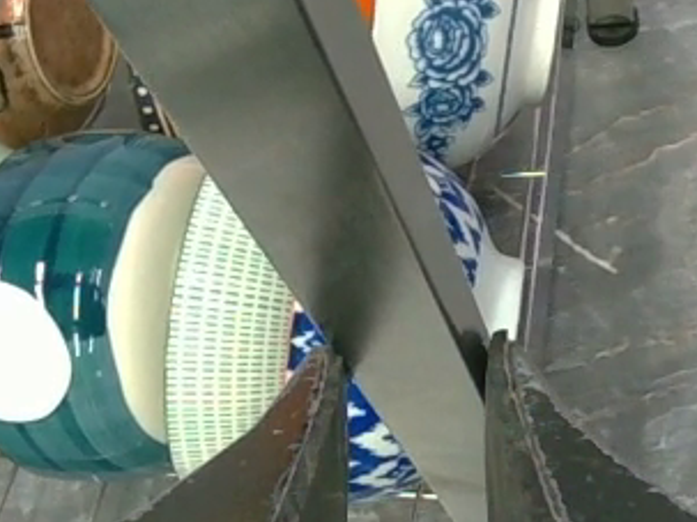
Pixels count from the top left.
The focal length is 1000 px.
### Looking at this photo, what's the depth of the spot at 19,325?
0.276 meters.

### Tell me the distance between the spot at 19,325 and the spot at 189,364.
0.050 meters.

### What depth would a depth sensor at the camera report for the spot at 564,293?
0.384 meters.

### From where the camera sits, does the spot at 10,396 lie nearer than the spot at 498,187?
Yes.

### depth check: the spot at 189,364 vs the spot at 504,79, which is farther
The spot at 504,79.

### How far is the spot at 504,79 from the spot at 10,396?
0.176 meters.

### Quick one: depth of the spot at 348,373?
0.138 meters.

